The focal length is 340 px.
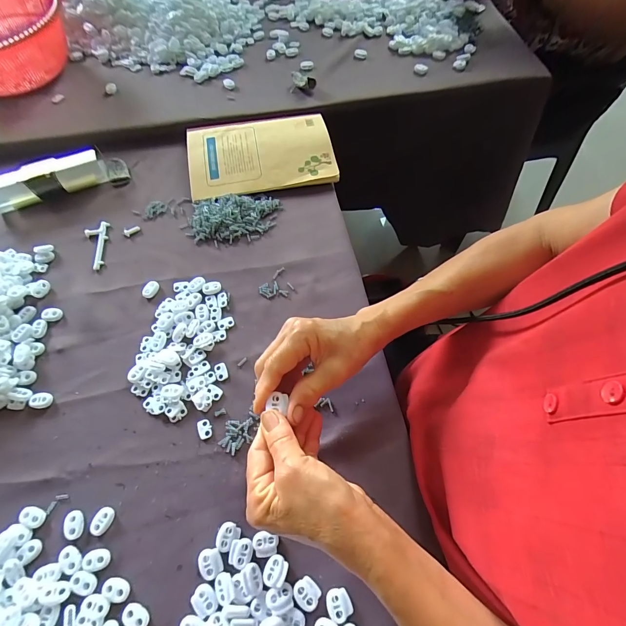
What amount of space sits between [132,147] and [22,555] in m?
0.528

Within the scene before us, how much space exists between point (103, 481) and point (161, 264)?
0.809ft

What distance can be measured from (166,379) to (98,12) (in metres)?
0.709

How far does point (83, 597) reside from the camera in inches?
11.17

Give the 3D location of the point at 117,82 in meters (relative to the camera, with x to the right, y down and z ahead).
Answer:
(-0.340, -0.401, 0.592)

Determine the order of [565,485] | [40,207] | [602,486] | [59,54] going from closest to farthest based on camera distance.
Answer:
[602,486], [565,485], [40,207], [59,54]

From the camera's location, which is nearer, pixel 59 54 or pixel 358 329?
pixel 358 329

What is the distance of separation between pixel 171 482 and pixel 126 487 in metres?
0.043

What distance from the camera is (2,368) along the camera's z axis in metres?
0.364

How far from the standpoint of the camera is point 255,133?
0.517m

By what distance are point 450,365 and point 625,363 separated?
0.525ft

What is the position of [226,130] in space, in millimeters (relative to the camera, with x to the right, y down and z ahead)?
(-133, -280, 524)

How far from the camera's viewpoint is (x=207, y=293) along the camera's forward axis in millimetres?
412

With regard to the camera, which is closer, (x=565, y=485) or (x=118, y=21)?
(x=565, y=485)

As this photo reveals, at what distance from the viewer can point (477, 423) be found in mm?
274

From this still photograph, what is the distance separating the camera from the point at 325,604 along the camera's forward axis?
10.92 inches

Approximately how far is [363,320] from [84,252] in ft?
1.267

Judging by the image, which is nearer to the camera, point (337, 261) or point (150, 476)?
point (150, 476)

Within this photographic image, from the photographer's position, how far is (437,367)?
0.352 meters

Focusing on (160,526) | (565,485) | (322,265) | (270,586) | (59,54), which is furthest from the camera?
(59,54)

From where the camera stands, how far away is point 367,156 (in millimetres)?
616

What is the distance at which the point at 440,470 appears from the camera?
293 mm

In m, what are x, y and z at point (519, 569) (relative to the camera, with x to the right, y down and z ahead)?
(0.127, 0.157, 0.209)
